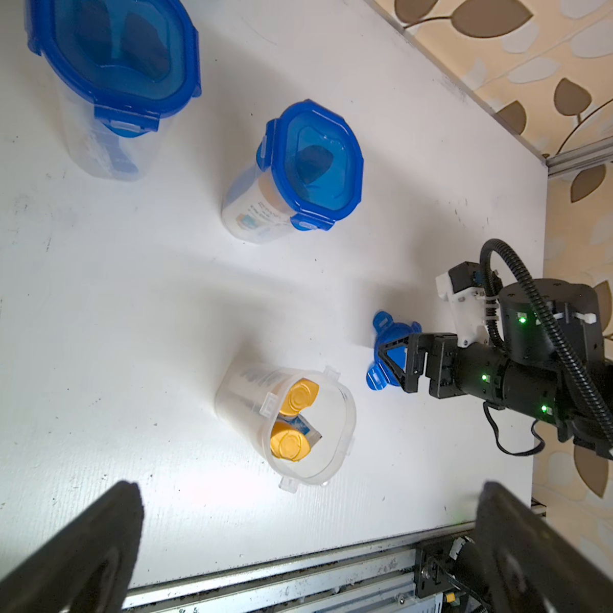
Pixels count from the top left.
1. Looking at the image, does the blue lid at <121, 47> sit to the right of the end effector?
No.
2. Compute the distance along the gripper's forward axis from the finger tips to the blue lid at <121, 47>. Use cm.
20.5
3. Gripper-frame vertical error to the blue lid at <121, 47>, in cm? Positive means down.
-12.8
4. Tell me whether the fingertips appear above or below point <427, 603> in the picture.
Above.
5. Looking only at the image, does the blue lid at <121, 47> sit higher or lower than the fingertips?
Higher.
